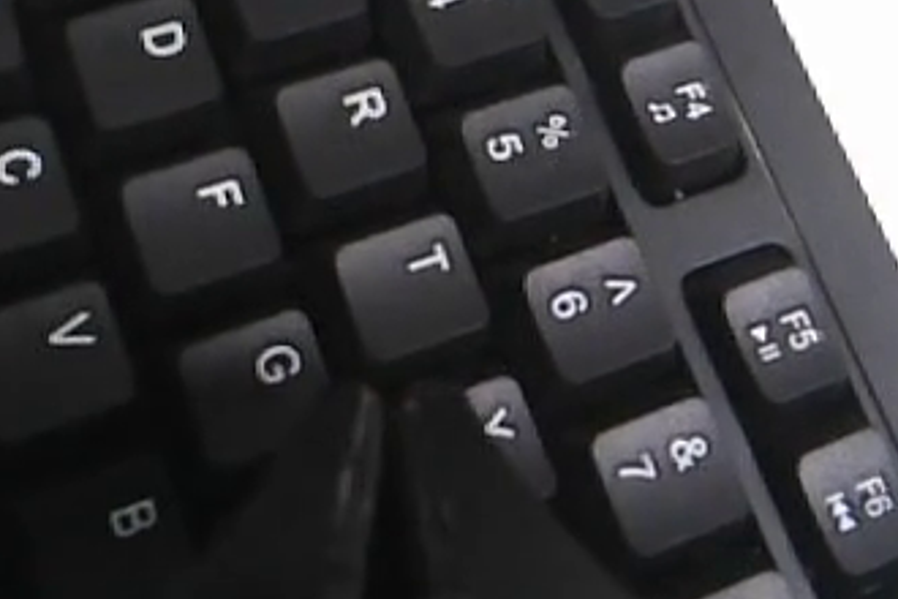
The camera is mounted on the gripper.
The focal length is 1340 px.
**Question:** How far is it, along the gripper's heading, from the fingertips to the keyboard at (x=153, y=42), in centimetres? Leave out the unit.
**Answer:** 4.0

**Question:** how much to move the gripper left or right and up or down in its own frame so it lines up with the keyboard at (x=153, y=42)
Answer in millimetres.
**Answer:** 24 left, 37 up

